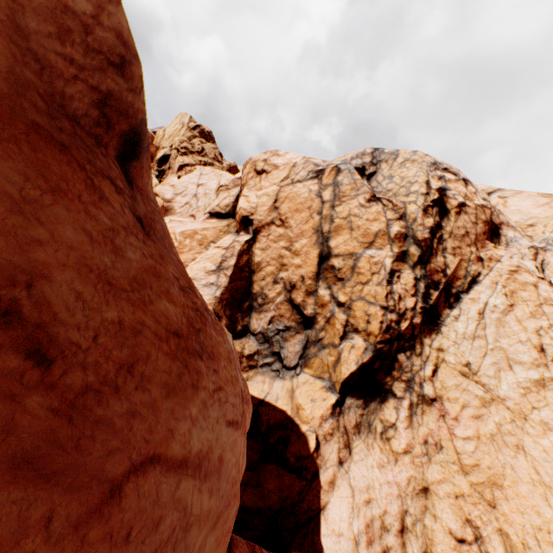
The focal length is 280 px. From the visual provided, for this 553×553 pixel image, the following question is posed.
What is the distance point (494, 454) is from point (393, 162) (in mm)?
18660

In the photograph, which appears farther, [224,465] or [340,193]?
[340,193]

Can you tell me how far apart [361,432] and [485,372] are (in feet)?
27.2

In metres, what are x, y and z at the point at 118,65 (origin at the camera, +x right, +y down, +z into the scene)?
(-1.28, -1.71, 2.24)

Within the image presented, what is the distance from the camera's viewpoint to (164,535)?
66.7 inches

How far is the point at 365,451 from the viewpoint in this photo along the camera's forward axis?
591 inches

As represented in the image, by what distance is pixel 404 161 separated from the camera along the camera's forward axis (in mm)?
19672

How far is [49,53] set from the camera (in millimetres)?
1876

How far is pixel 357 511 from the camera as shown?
12406 mm

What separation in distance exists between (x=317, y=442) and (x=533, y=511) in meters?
10.5

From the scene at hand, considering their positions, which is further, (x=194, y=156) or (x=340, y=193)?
(x=194, y=156)

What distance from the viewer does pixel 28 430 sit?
3.97ft

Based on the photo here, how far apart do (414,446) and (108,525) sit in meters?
17.5

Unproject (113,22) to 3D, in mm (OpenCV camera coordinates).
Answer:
(-1235, -1929, 2096)

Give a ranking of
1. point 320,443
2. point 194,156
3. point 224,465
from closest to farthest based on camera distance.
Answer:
point 224,465
point 320,443
point 194,156

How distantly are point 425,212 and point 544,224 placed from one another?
13.9 metres

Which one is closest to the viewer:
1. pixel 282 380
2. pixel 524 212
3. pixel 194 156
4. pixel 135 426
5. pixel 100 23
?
pixel 135 426

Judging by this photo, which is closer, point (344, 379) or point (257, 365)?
point (344, 379)

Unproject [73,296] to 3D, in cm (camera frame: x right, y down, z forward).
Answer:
(-122, 12, 167)

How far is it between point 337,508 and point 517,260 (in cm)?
1921

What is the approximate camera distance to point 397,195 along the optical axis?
60.8 feet

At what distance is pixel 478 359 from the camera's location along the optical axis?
1675 centimetres

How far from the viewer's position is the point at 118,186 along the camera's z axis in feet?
8.48
